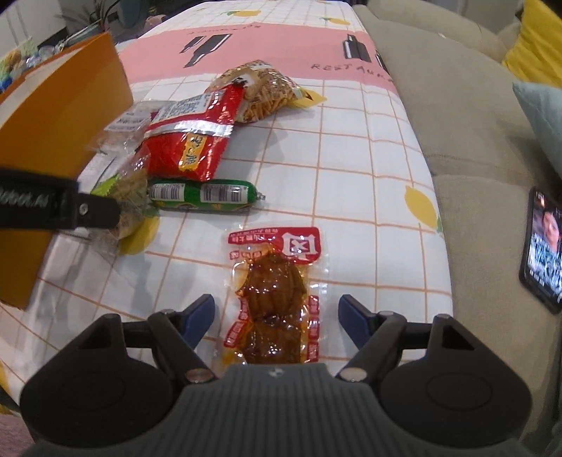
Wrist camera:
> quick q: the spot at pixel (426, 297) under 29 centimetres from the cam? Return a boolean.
true
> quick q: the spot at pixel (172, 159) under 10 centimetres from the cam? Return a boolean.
false
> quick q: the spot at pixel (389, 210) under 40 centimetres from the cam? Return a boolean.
true
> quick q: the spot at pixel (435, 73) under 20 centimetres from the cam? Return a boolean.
false
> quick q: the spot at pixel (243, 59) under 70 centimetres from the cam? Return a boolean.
true
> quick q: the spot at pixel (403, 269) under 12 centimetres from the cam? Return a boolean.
false
